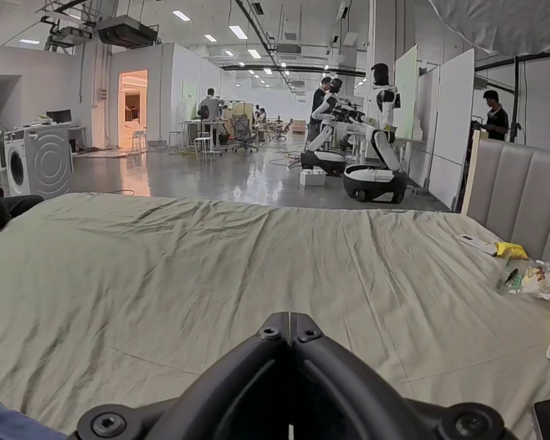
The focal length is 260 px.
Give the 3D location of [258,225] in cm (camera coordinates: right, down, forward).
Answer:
(-5.2, 1.8, 82.2)

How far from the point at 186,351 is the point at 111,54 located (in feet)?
27.648

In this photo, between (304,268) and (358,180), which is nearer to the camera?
(304,268)

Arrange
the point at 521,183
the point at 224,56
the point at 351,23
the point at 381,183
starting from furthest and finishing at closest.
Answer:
the point at 224,56 → the point at 351,23 → the point at 381,183 → the point at 521,183

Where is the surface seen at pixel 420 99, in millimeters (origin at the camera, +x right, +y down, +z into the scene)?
(2183, -1793, 3285)

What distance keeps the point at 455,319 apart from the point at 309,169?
3.276 meters

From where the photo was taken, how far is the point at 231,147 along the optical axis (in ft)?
19.939

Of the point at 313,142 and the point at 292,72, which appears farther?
the point at 292,72

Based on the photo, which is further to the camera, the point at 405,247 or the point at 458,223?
the point at 458,223

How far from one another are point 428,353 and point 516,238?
632mm

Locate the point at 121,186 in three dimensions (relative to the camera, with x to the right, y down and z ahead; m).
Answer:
(-2.164, -0.435, 3.300)

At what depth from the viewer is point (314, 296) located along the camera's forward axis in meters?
0.498

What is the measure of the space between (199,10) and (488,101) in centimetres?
720.2

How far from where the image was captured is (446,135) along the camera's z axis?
8.228 feet

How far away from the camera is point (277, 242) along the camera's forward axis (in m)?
0.726

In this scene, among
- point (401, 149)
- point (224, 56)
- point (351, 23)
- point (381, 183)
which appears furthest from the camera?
point (224, 56)

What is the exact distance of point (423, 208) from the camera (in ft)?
8.404

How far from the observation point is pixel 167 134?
6.326 m

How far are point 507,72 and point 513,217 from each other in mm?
8599

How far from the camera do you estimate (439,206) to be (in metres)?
2.561

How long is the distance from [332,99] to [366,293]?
11.643 feet

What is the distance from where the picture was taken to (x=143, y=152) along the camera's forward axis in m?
5.776

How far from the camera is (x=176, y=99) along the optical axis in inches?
245.22
